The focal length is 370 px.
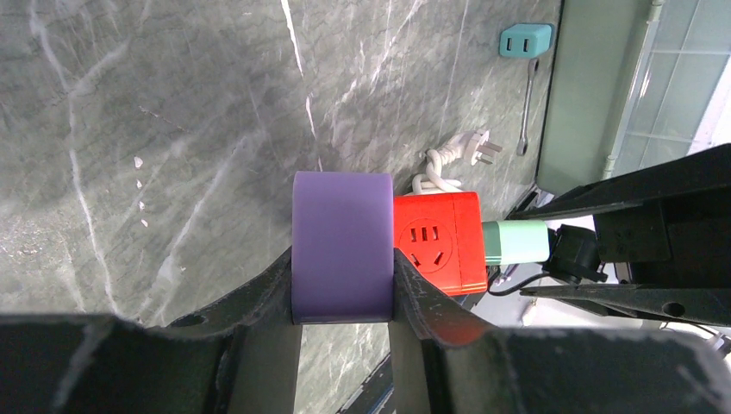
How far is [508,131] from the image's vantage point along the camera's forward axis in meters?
0.493

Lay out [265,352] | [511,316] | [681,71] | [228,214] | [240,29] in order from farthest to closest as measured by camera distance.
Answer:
[511,316] > [681,71] > [228,214] > [240,29] > [265,352]

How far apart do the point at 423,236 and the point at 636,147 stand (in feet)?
1.557

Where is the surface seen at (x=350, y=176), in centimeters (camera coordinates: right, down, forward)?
(-0.5, -1.1, 12.5)

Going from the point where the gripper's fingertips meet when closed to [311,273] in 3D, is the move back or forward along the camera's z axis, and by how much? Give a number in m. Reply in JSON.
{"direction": "back", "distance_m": 0.032}

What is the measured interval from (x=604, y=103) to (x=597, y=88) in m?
0.024

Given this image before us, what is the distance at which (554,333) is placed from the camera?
0.034 metres

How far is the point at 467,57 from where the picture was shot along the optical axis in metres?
0.355

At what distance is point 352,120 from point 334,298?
0.172m

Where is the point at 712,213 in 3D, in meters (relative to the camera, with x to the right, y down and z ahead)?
(0.200, 0.002, 0.212)

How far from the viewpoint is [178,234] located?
0.630 feet

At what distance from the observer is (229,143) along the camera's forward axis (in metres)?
0.197

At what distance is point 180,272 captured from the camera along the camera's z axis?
200 millimetres

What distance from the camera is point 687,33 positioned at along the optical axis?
1.394ft

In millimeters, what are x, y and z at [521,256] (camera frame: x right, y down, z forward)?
(96, 29, 226)

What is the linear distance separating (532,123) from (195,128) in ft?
1.687

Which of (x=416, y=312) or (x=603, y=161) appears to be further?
(x=603, y=161)

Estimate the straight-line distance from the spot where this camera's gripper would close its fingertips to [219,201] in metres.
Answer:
0.095

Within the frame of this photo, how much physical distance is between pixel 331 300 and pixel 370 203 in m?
0.033

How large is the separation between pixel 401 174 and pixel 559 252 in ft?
1.203

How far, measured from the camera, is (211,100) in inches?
7.19

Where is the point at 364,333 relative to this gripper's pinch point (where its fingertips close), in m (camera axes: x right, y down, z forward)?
(0.006, 0.107, 0.225)

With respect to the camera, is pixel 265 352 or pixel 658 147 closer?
pixel 265 352

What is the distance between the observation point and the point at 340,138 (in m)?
0.259

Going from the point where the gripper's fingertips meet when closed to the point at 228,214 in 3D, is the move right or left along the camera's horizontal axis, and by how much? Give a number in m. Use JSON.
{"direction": "left", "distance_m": 0.071}

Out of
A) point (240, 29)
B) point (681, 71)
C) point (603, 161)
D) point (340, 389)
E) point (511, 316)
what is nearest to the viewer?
point (240, 29)

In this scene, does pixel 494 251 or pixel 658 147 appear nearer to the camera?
pixel 494 251
